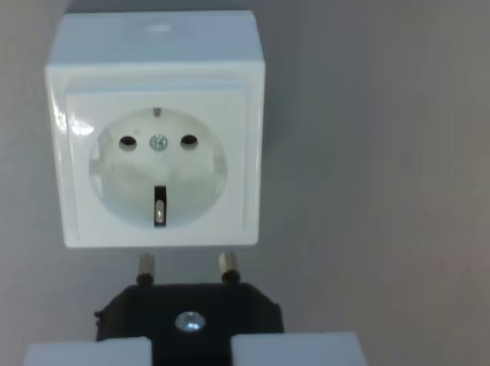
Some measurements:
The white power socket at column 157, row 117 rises 2 inches from the work surface.
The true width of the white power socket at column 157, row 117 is 2 inches.
